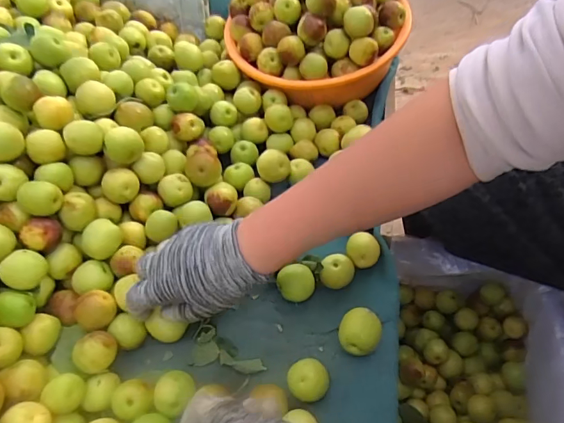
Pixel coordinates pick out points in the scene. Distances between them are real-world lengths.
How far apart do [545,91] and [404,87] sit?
1092 mm

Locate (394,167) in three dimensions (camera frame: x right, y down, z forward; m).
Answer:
(0.090, -0.035, 0.343)

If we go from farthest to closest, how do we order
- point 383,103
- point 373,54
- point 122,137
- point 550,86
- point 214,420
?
point 383,103
point 373,54
point 122,137
point 214,420
point 550,86

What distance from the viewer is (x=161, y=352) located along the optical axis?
0.455 meters

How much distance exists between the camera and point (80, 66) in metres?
0.531

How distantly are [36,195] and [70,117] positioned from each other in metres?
0.096

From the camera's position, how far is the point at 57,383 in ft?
1.293

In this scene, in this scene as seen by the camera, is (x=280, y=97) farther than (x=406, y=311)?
No

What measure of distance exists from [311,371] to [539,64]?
11.70 inches

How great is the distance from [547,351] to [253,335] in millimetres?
384

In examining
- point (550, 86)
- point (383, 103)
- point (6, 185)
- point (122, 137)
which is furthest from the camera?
point (383, 103)

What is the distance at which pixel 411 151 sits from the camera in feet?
1.120

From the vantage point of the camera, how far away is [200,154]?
1.792 feet

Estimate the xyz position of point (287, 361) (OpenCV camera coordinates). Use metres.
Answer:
(0.007, 0.144, 0.428)

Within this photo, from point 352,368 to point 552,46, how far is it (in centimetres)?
31.1

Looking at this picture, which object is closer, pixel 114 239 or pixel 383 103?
pixel 114 239

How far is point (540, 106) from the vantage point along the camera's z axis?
262 mm

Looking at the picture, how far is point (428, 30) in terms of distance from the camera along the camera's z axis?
1.501m

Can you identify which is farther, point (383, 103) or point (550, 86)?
point (383, 103)

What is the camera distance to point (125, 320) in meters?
0.449

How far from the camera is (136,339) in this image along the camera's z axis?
1.478 ft

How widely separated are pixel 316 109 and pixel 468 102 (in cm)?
33.5

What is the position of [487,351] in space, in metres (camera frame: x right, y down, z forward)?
(0.317, 0.215, 0.657)
